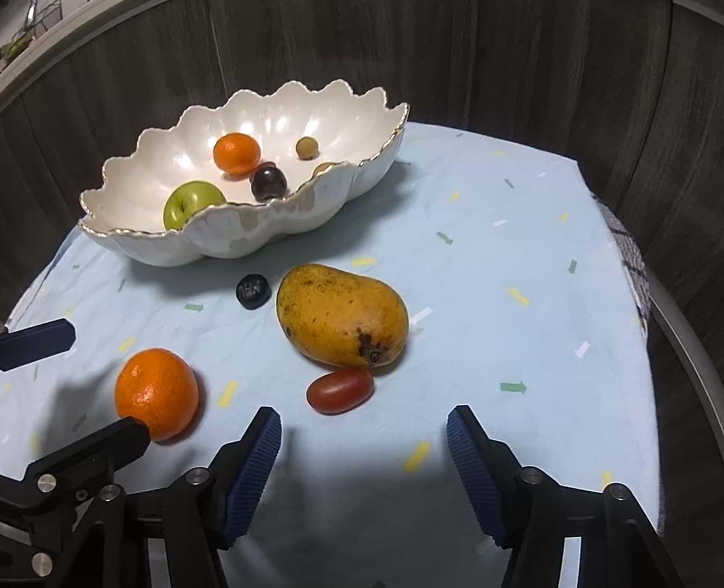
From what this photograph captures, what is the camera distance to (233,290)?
19.6 centimetres

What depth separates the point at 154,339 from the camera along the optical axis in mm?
173

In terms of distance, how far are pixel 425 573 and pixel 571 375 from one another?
11.8cm

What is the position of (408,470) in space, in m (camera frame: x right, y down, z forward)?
(0.019, 0.073, 0.119)

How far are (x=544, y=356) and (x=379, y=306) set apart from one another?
93mm

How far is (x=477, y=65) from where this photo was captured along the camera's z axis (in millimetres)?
464

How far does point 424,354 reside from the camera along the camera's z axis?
0.156 m

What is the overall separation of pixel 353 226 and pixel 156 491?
0.200m

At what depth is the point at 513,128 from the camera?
438mm

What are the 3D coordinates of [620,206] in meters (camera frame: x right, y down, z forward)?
(0.300, -0.111, 0.280)

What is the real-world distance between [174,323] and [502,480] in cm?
19.4

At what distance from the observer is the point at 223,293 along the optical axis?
0.641 ft

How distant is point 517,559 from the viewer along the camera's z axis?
4.3 centimetres

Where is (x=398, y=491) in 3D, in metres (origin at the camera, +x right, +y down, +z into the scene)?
(0.015, 0.080, 0.113)

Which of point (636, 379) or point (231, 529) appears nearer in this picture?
point (231, 529)

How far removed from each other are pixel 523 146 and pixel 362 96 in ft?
0.641

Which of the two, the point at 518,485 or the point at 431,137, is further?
the point at 431,137

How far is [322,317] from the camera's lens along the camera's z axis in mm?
137

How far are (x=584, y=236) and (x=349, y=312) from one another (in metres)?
0.203

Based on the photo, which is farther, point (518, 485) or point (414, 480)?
point (414, 480)

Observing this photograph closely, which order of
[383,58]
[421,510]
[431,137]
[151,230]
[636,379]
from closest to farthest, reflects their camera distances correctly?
[421,510], [636,379], [151,230], [431,137], [383,58]

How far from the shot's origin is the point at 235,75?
1.355 feet

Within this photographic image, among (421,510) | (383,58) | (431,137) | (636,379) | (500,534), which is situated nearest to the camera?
(500,534)
